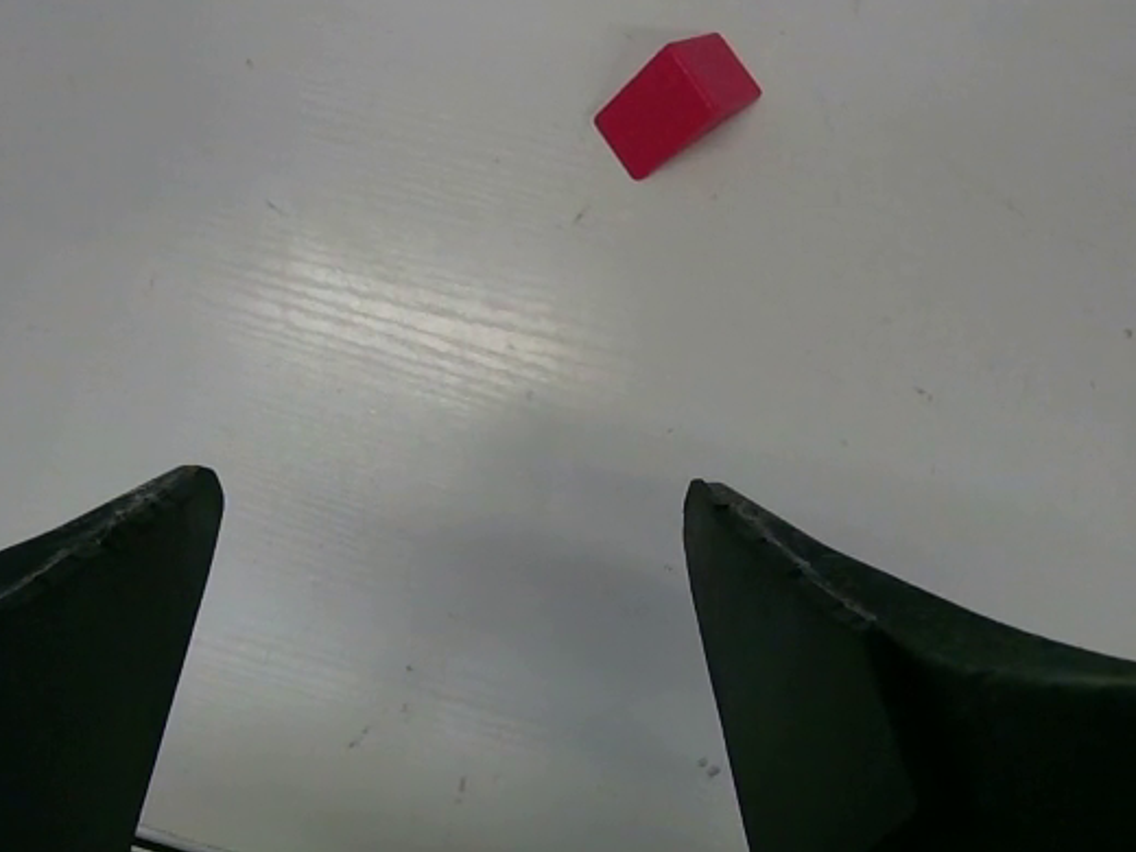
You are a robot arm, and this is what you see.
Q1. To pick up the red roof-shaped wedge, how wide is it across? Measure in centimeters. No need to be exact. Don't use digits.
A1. Three centimetres.

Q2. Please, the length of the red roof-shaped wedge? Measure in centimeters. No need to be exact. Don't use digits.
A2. Six centimetres.

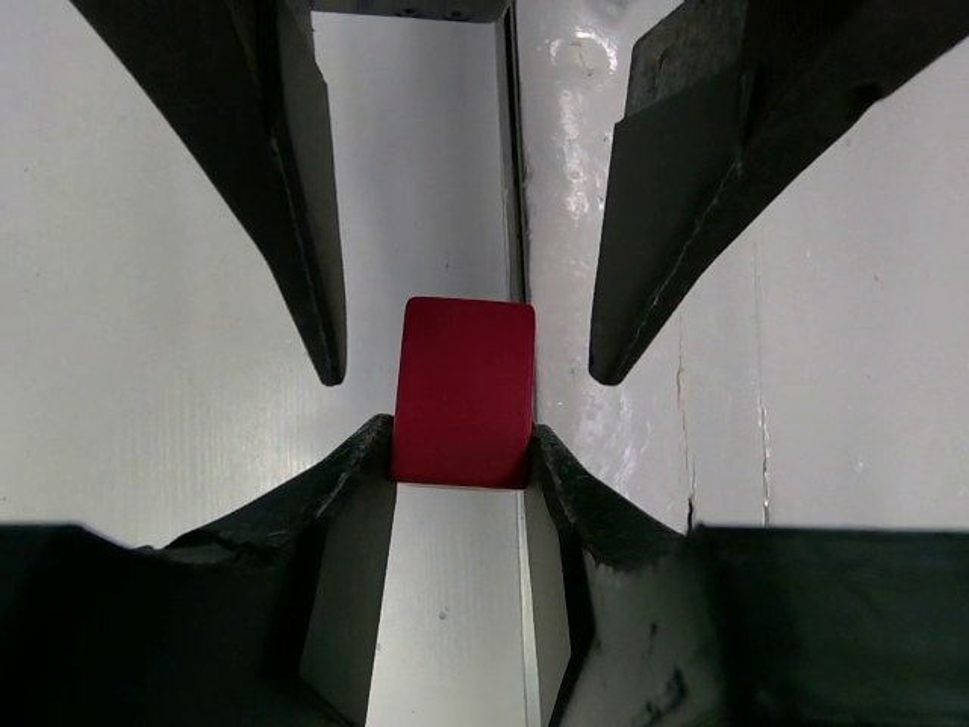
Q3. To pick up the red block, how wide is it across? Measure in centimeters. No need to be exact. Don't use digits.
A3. Three centimetres.

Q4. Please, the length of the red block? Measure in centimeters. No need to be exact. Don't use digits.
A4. Four centimetres.

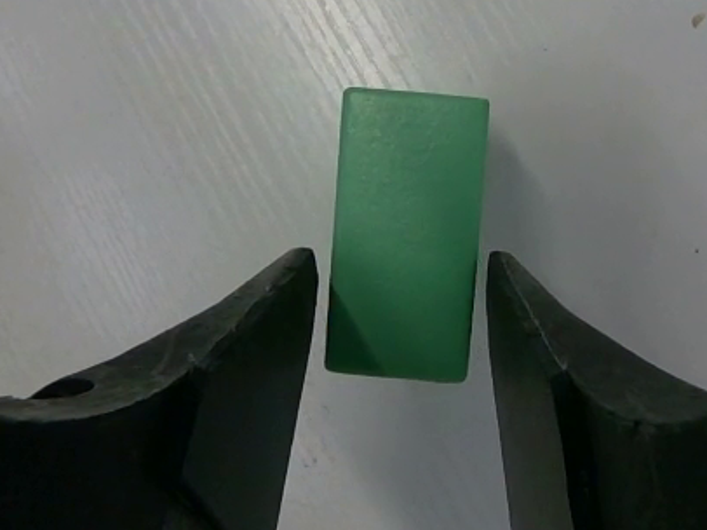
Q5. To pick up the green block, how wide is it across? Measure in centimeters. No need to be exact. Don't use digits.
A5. Three centimetres.

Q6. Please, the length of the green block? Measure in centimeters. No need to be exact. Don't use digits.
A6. Six centimetres.

